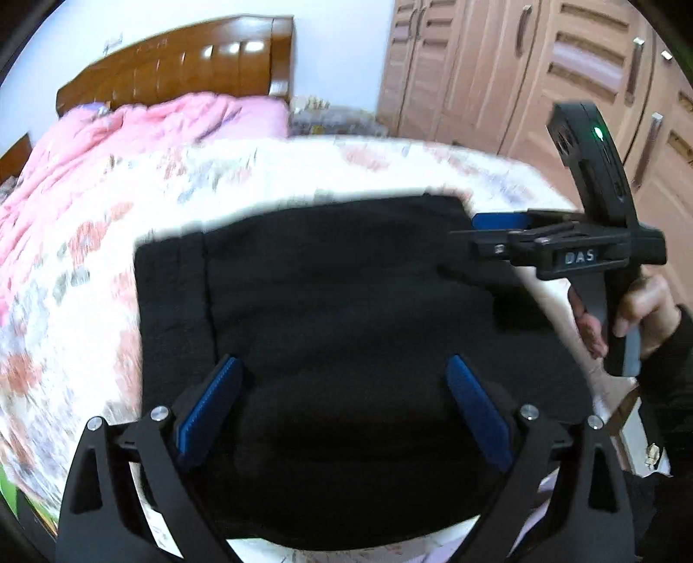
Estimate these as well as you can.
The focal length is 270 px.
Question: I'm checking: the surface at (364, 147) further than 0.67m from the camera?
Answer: Nope.

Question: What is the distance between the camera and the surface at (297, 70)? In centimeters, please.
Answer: 127.4cm.

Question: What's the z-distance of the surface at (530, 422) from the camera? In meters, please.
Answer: 0.057m.

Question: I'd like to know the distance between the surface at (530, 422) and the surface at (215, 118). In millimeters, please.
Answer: 1183mm.

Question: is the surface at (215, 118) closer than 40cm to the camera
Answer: Nope.

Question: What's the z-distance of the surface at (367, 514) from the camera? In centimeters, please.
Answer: 8.6cm.

